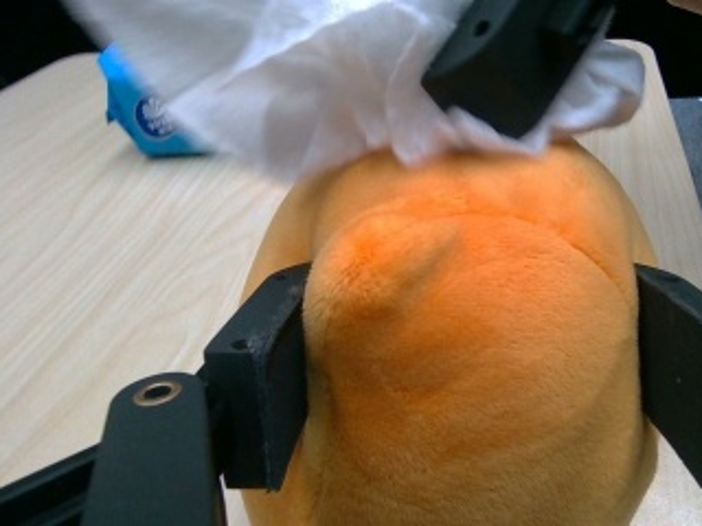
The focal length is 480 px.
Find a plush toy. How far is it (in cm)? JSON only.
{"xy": [477, 426], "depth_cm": 7.0}
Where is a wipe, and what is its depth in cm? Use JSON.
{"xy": [284, 77], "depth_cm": 7.6}
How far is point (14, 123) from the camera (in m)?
0.402
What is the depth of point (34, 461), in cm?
17.5
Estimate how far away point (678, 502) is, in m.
0.143
